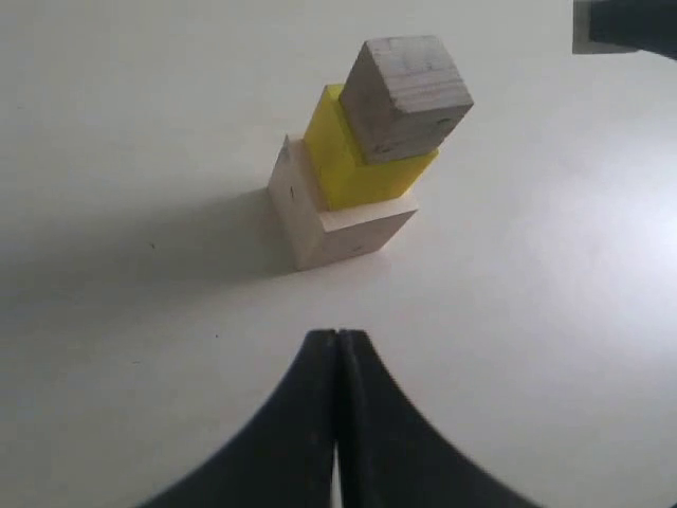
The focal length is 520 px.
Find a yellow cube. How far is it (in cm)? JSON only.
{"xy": [351, 182], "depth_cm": 32.8}
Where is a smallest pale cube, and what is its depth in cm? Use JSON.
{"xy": [323, 235], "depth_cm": 35.9}
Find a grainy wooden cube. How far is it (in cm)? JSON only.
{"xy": [405, 97], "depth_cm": 27.3}
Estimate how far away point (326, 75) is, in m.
0.521
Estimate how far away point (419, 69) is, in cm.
28.5
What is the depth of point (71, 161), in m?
0.405
